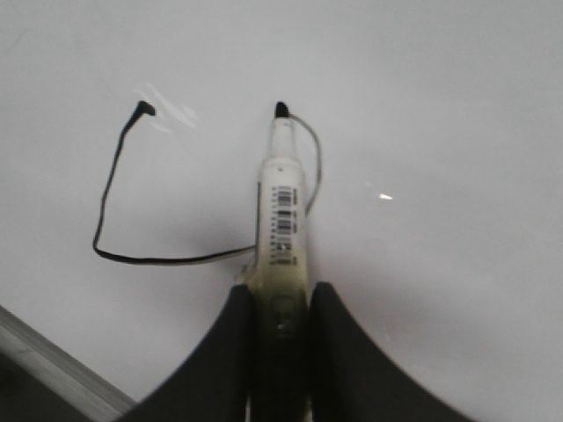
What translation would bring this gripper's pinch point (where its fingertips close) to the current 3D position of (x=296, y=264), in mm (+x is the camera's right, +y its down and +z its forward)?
(2, -14, 2)

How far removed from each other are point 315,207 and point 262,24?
0.06 metres

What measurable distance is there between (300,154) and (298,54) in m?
0.03

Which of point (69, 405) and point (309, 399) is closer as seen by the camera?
point (309, 399)

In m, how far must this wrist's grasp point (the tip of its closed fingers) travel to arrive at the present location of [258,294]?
0.01

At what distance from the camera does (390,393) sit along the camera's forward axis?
6.9 centimetres

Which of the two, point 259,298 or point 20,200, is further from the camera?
point 20,200

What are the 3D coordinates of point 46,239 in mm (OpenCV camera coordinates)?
(-108, 17, 197)

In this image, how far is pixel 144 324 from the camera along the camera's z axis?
18.5 cm

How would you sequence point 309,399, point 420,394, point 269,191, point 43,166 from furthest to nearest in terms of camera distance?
1. point 43,166
2. point 269,191
3. point 309,399
4. point 420,394

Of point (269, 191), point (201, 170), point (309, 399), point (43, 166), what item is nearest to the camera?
point (309, 399)

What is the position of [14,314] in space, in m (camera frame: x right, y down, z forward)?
(-0.132, 0.055, 0.212)

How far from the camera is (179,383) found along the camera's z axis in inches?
2.82

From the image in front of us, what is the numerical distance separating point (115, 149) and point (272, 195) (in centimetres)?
8.2

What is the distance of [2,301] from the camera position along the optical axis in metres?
0.21

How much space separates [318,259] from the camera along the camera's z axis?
15.2 centimetres

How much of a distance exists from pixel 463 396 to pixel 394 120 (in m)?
0.09

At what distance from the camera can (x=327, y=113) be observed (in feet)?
0.47

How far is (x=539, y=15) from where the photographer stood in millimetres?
117

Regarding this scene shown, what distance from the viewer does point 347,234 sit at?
0.480 ft

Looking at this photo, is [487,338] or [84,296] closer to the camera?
[487,338]

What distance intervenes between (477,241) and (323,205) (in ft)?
0.16

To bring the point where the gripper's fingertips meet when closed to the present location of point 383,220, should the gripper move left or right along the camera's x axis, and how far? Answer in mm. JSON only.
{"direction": "right", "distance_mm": 31}

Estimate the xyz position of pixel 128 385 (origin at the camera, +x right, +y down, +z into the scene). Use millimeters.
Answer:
(-70, 82, 194)

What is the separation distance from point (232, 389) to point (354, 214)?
85 mm

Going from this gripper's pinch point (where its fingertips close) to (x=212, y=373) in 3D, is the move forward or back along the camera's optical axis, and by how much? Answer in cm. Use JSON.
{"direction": "back", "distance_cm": 4.2}

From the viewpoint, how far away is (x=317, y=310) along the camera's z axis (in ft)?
0.32
